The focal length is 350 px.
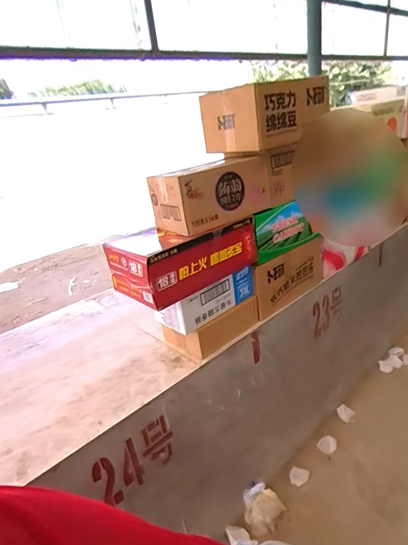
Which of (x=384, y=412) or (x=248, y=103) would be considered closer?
(x=248, y=103)

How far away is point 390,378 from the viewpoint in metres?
2.01

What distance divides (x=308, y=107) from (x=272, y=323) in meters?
0.75

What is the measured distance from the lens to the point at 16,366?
120.3 cm

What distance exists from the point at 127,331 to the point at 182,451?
444 mm

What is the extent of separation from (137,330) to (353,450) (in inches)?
44.80

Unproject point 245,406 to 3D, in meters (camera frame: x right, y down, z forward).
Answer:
(0.148, 0.483, 1.247)

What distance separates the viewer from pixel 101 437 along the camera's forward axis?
0.86 meters

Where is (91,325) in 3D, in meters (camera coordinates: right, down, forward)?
(-0.433, 0.205, 1.339)

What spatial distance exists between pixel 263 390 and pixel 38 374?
2.558 feet

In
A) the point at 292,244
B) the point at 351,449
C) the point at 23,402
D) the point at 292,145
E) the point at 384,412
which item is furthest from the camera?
the point at 384,412

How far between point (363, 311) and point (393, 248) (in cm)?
36.0

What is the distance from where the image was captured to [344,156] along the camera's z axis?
1392 millimetres

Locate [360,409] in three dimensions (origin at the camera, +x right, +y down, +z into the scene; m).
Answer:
(0.800, 0.699, 1.769)

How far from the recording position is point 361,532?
1.32 metres

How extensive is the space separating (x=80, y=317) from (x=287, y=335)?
819mm

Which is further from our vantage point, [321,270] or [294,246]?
[321,270]

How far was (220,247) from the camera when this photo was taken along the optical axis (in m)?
1.02

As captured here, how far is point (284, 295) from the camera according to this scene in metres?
1.28

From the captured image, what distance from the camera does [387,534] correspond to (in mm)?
1294

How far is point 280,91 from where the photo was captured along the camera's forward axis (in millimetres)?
1058

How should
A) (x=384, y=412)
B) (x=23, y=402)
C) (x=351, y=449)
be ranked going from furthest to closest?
(x=384, y=412) > (x=351, y=449) > (x=23, y=402)

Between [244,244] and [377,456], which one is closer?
[244,244]
